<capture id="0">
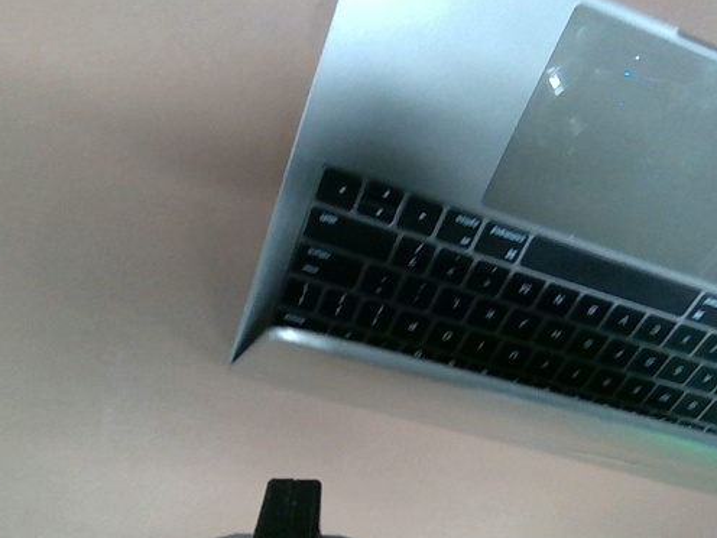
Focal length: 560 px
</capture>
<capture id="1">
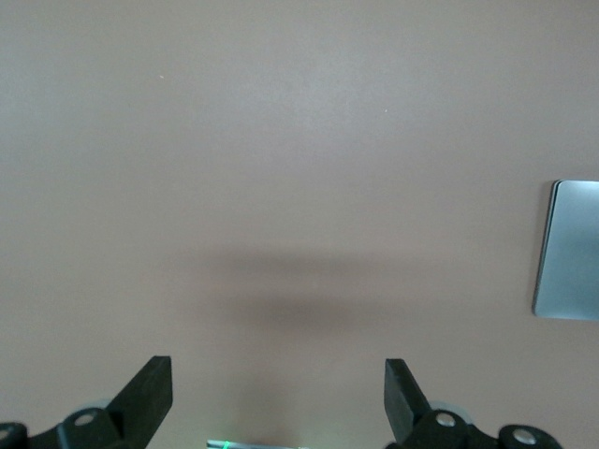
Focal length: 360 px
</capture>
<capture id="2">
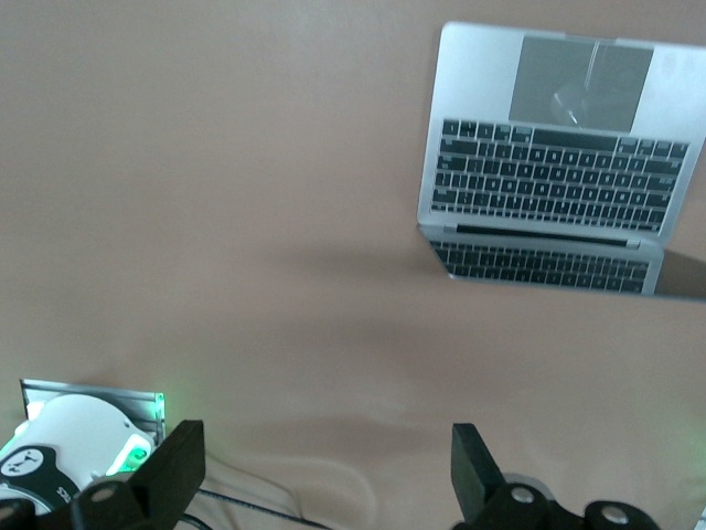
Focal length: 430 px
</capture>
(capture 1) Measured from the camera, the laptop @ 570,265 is 53.5 cm away.
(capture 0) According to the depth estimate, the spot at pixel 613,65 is 22.8 cm from the camera.
